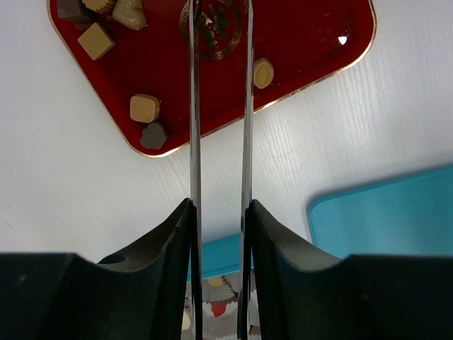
[request] Can the hand, opened 4.3 cm, get around the tan square at x=96, y=42?
[reply] yes
[request] If I'm looking through this camera, how far away is the tan square at x=96, y=42 in cm? Just the number.
[reply] 23.9
[request] How far does the camera sit from the gold emblem in cm? Just the number.
[reply] 24.0
